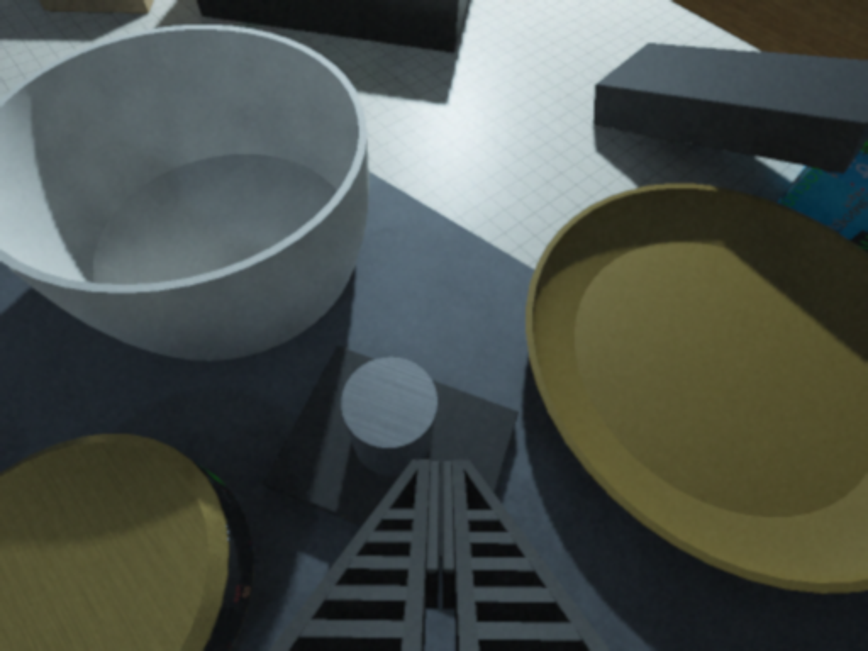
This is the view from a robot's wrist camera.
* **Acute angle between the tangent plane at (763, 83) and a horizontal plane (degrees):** 19
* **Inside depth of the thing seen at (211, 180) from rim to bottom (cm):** 5.9
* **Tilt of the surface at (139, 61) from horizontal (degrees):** 89
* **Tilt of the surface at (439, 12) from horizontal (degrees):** 90
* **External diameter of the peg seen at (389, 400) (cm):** 2.9
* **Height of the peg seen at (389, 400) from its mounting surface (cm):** 3.6
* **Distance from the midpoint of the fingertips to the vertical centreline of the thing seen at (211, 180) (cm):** 15.0
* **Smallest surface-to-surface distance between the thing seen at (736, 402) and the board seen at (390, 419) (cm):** 1.1
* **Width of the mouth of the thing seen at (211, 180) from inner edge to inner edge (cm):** 13.0
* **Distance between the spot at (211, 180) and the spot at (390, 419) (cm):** 16.9
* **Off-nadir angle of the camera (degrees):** 30
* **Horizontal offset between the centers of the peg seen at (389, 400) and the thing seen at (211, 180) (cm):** 12.0
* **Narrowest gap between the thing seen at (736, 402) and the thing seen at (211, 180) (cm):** 7.3
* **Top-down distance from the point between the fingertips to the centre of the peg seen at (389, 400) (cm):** 3.0
